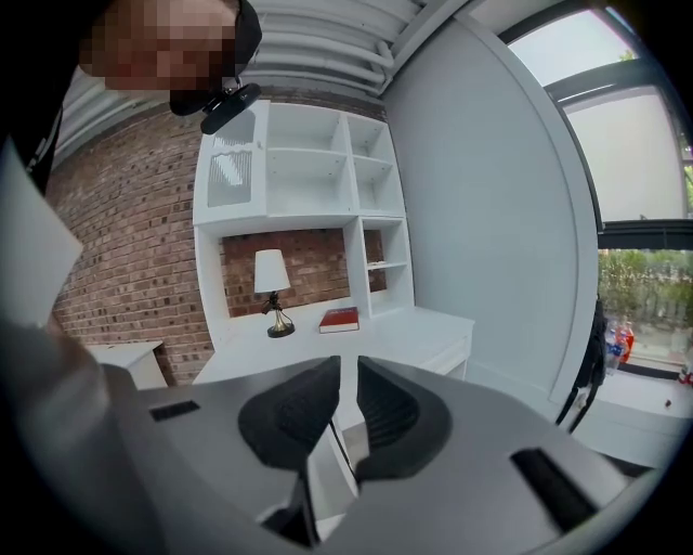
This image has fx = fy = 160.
Give me the depth of point 431,339. Tell me briefly.
That's 507 millimeters.

Please compute the straight-line distance between the red book at 338,320 and the lamp at 271,285. Tell me briefly.
Just about 333 millimeters.

quick q: the red book at 338,320 under 360 millimeters from the cam?
No

